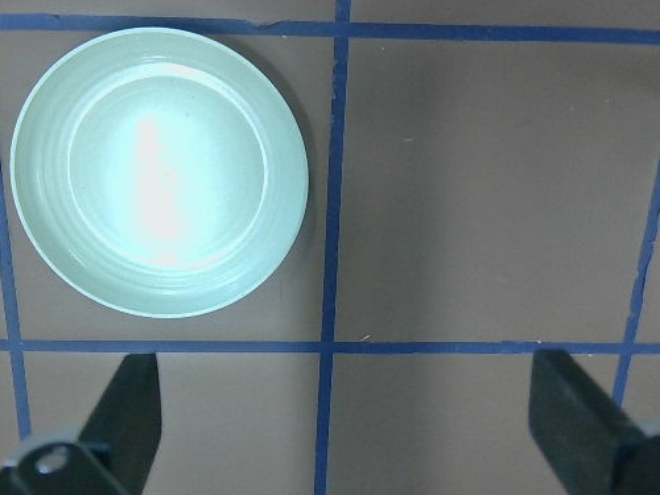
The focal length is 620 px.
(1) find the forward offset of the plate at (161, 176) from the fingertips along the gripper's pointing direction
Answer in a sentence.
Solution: Looking down the gripper's axis, the fingertips are behind the plate at (161, 176) by 27.3 centimeters.
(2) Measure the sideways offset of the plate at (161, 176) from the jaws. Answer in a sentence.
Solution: For the fingers to line up with the plate at (161, 176), the hand should shift 11.3 centimeters left.
